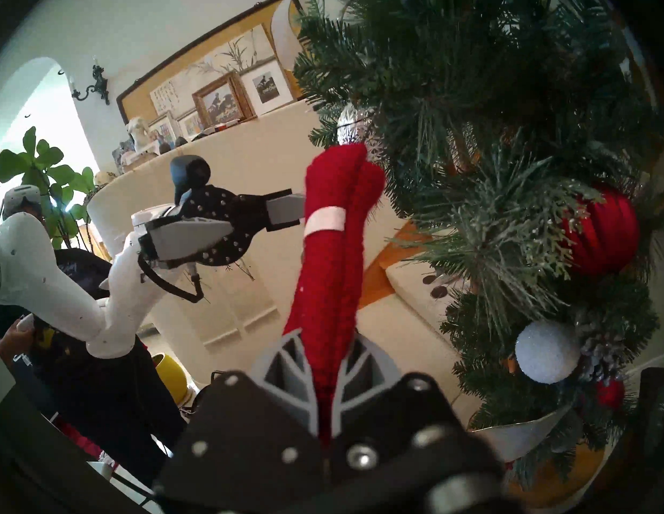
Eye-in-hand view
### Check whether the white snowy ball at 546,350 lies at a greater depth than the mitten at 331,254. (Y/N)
Y

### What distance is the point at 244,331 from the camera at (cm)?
159.2 centimeters

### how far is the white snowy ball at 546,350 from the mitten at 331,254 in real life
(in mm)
269 millimeters

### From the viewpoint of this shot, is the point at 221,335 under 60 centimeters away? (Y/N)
N

